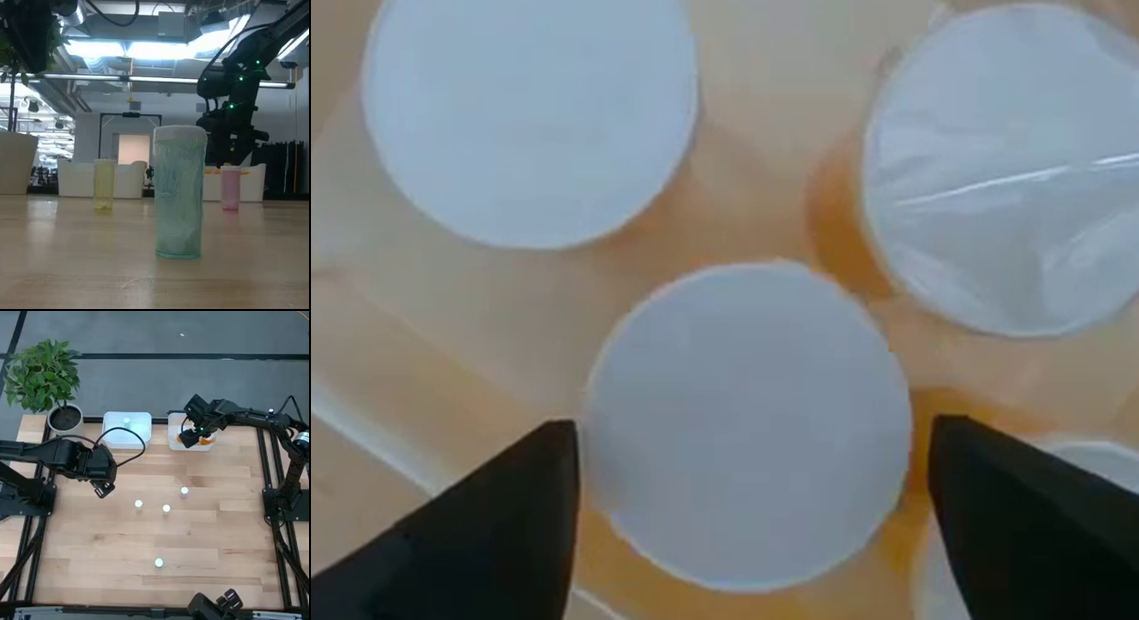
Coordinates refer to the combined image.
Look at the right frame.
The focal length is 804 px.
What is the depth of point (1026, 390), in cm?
17.5
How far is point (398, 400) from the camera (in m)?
0.178
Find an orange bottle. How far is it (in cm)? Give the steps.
Location: (748, 427)
Opposite edges: (726, 267), (766, 592)
Span in pixels = sqrt((766 - 726)**2 + (592 - 267)**2) = 327 px
True span ~ 4.2 cm
Distance from the camera = focal length * true span / span in pixels = 804 * 4.2 / 327 = 10.3 cm
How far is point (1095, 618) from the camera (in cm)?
7.1
